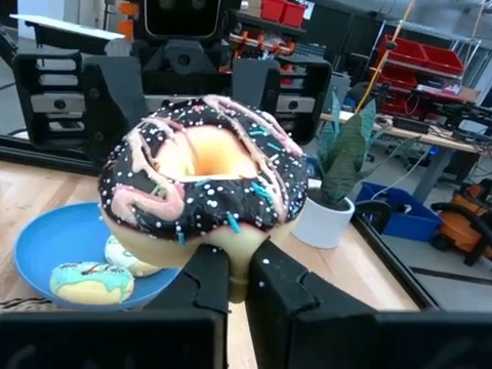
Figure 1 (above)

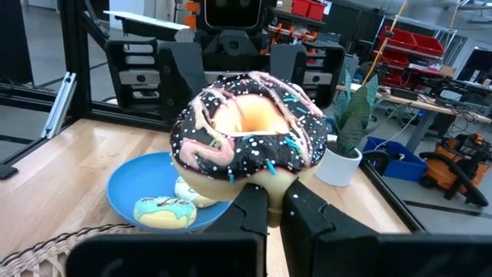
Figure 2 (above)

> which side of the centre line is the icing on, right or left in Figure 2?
left
